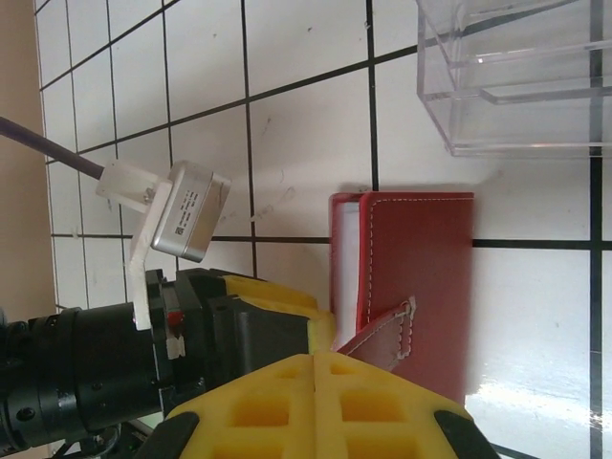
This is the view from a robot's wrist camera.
From the viewpoint of this photo, the point at x=582, y=142 is 15 cm away.
Measured from the camera, the closer of the point at x=126, y=316 and the point at x=192, y=22 is the point at x=126, y=316.
Of the two, the point at x=80, y=27 and the point at x=56, y=415, the one nearest the camera is the point at x=56, y=415.
Looking through the camera, the point at x=499, y=120 is about 17 cm away.
